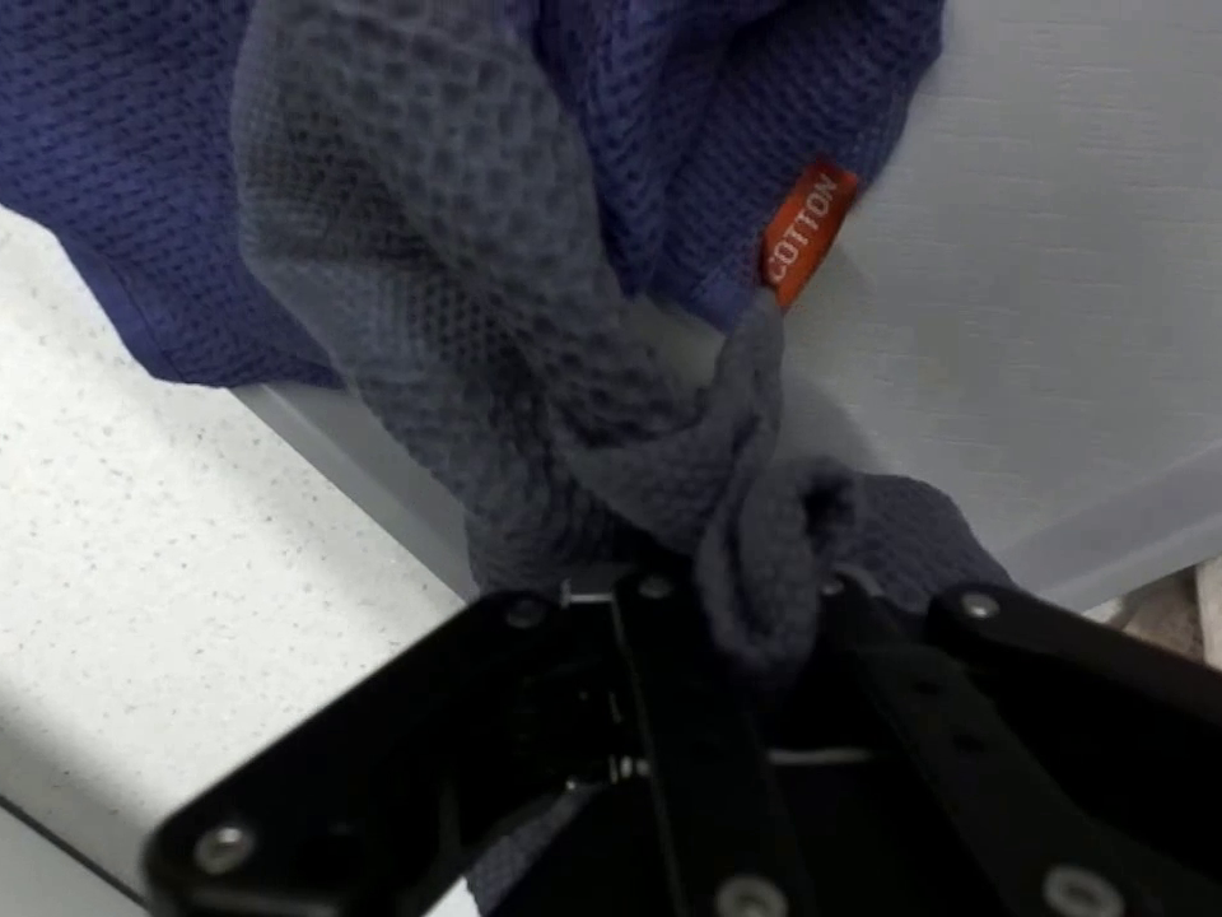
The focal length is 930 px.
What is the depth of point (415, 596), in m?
0.328
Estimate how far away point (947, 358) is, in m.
0.245
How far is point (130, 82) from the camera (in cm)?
20.2
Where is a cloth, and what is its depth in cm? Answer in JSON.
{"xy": [421, 167], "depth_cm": 13.0}
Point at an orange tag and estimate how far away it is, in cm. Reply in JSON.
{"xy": [810, 229], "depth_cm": 22.5}
